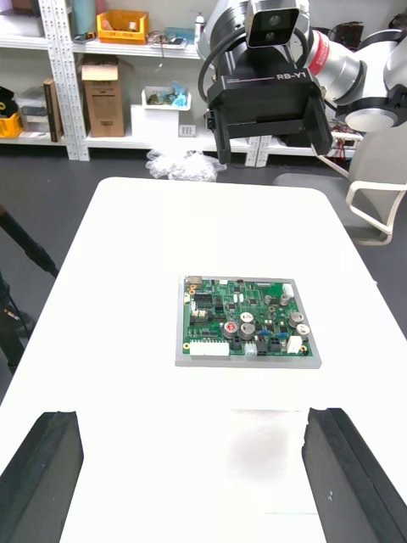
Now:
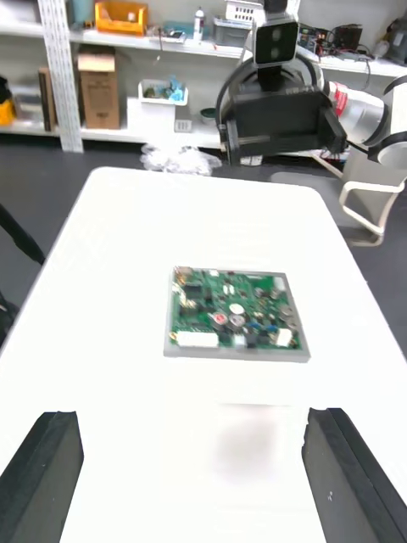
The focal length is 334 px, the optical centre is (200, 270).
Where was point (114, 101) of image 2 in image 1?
[118, 109]
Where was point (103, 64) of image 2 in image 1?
[107, 74]
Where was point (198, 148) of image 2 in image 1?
[203, 152]
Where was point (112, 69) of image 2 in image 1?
[115, 78]
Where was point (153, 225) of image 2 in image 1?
[160, 233]
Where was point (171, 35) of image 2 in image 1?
[172, 41]
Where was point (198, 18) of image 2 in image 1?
[199, 23]
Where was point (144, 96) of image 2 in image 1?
[148, 103]
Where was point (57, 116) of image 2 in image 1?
[62, 126]
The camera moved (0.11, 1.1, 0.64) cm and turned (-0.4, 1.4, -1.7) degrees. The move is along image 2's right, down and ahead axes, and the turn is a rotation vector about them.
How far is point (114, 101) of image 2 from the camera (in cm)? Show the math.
Same point in image 1: (118, 109)
Lens distortion: small
Without the rotation = (118, 109) rotated by (0.4, -1.4, 1.7) degrees = (114, 103)
Parallax in y = 103 − 101 = 2 px, too small to triangulate
Estimated depth ≈ 232.0 cm
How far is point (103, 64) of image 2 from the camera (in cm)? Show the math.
Same point in image 1: (107, 74)
Lens distortion: small
Without the rotation = (107, 74) rotated by (0.4, -1.4, 1.7) degrees = (104, 67)
Parallax in y = 67 − 64 = 3 px, too small to triangulate
Estimated depth ≈ 214.8 cm
